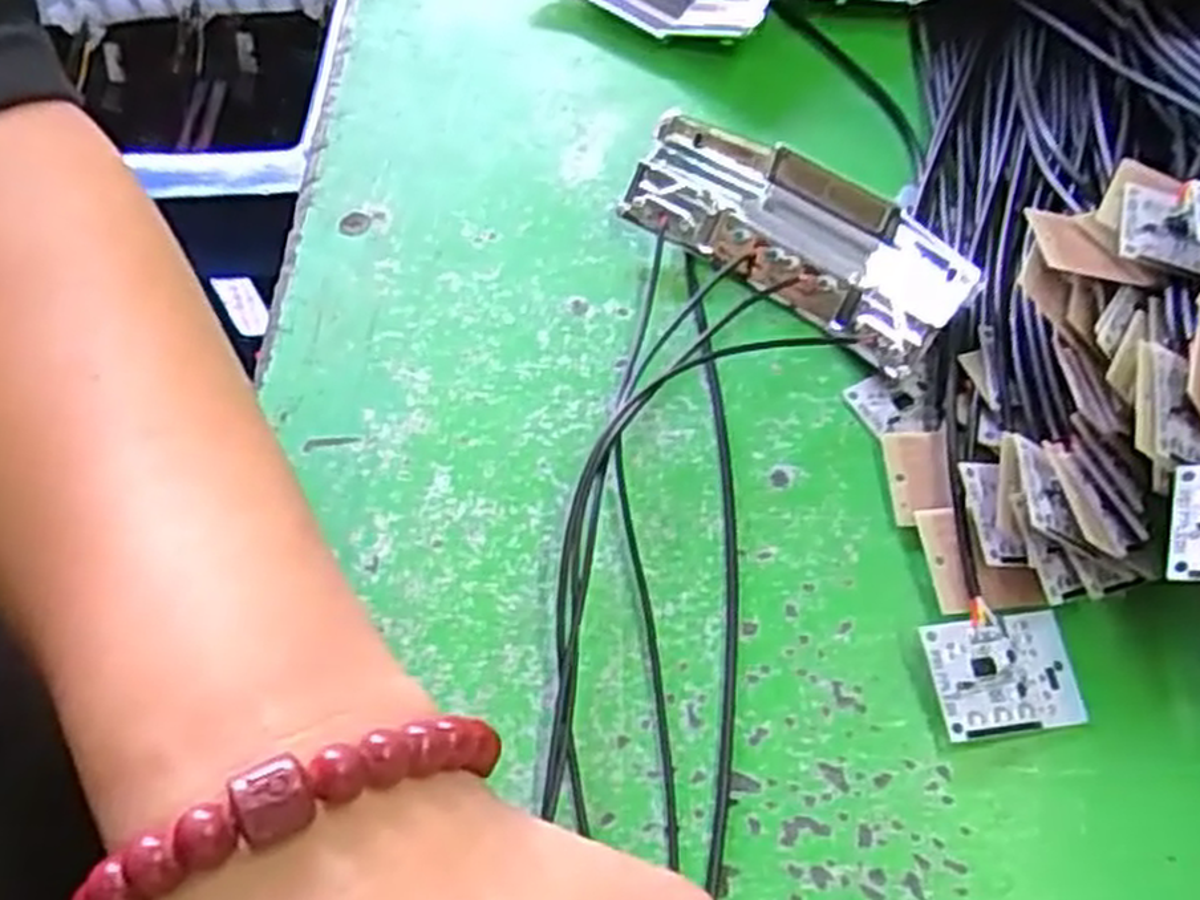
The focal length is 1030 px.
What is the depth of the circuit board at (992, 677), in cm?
22.5
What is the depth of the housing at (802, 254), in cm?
28.6
